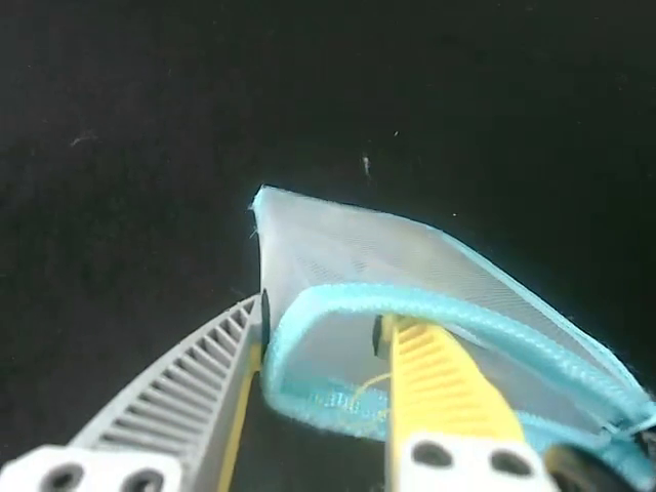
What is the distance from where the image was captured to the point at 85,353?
0.311 m

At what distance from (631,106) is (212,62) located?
320 millimetres

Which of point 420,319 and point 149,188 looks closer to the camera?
point 420,319

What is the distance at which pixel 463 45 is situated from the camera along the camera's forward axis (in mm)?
365

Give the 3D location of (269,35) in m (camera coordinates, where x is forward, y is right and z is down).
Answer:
(0.372, -0.038, -0.162)

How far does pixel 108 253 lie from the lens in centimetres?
32.8

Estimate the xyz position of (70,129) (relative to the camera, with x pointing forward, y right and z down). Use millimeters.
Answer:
(355, -187, -83)

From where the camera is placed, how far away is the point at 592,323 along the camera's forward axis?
0.308m

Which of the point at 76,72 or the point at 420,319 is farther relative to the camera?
the point at 76,72

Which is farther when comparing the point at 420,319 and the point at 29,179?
the point at 29,179

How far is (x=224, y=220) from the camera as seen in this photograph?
13.10 inches

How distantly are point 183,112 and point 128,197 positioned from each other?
7.7 cm

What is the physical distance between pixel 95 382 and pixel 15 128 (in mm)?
203

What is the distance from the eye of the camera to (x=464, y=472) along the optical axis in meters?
0.073

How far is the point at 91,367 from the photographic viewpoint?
30.9cm

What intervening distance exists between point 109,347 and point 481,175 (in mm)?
284

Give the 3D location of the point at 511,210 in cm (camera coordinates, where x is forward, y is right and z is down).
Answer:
(33.0, 13.8, -2.0)

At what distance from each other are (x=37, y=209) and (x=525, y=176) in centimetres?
35.2

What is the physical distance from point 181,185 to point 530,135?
25.8cm

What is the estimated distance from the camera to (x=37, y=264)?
32.8cm

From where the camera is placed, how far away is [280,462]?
29.1 centimetres
